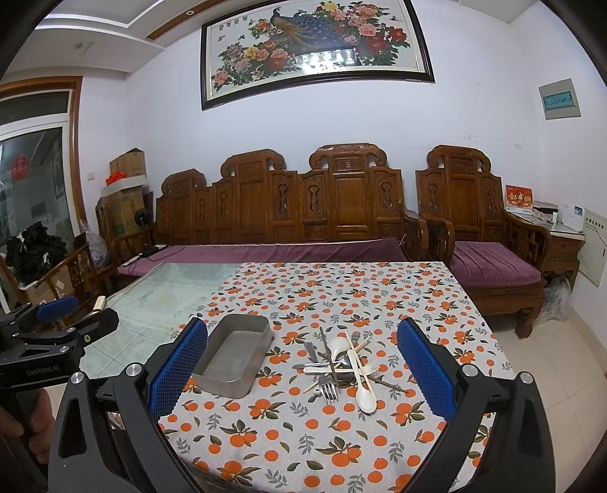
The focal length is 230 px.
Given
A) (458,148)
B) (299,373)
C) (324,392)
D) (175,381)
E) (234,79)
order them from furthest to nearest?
(234,79)
(458,148)
(299,373)
(324,392)
(175,381)

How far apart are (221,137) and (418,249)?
1.623 meters

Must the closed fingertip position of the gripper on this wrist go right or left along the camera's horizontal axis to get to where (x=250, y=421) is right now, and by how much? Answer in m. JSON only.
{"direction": "left", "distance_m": 0.090}

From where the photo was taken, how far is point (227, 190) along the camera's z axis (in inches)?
66.81

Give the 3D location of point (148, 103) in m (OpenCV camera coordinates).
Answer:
(-1.567, -1.558, 1.619)

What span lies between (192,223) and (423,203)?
1793 millimetres

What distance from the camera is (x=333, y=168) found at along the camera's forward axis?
1484 millimetres

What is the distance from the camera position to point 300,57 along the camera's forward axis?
124.9 cm

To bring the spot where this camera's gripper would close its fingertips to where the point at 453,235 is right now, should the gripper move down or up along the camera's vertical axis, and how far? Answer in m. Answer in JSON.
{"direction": "up", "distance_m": 0.125}

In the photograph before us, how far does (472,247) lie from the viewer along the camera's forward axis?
1.166 meters

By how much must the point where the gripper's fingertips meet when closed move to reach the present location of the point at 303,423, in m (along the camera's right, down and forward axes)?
(0.001, 0.240, 0.186)

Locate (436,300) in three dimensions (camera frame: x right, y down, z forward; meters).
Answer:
(0.390, 0.130, 0.594)

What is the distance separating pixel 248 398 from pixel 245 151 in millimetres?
1667

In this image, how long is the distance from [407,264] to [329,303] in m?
0.394

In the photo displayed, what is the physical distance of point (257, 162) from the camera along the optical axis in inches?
62.69

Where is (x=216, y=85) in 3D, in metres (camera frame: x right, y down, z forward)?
(-0.696, -1.392, 1.440)

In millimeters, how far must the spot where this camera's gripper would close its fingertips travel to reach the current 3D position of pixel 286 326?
475

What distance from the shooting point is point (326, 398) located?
0.361m

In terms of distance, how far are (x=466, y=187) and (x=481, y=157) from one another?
0.273 m

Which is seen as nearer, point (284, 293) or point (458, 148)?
point (284, 293)

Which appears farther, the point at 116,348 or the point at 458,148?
the point at 458,148

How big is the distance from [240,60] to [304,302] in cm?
187.8

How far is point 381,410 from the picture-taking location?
0.316 m

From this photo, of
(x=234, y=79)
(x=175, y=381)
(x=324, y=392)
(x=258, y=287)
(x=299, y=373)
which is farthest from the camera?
(x=234, y=79)

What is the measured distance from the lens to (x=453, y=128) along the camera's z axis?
1.193 metres

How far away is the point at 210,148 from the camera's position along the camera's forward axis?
5.462ft

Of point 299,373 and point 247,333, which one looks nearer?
point 299,373
